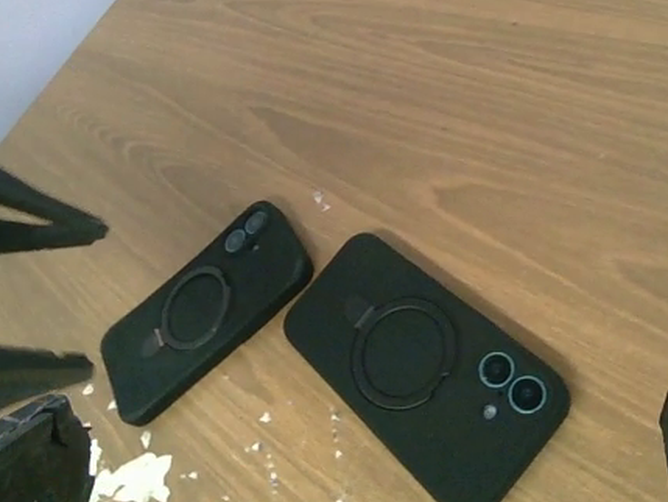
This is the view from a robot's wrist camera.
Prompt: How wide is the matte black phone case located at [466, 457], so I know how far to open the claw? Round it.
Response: 0.07 m.

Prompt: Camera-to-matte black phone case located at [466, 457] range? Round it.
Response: 0.26 m.

